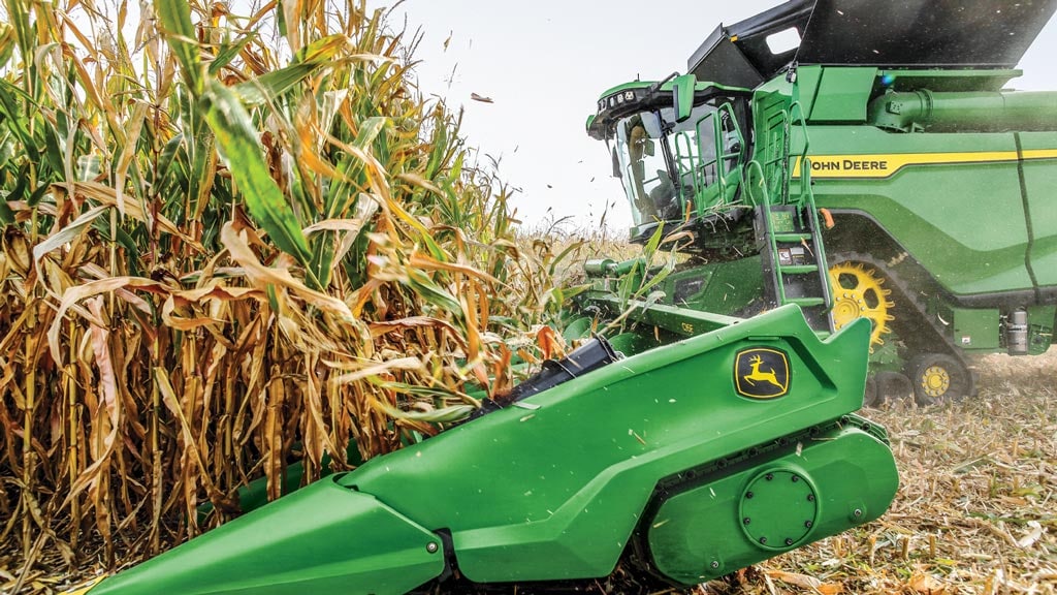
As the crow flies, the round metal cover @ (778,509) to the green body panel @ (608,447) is 61 centimetres.
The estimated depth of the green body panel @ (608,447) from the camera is 223 centimetres.
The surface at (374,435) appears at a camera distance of 235 centimetres.
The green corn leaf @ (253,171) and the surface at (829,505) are 204 centimetres apart.
